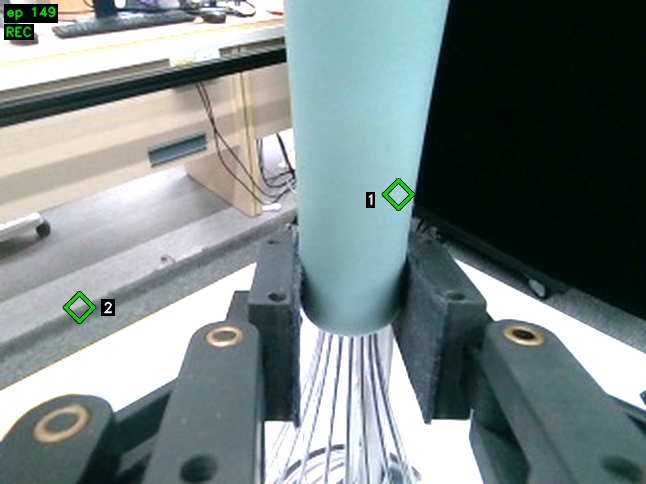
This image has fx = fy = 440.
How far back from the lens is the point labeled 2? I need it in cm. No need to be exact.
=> 142
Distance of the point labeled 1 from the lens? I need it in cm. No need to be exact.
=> 8
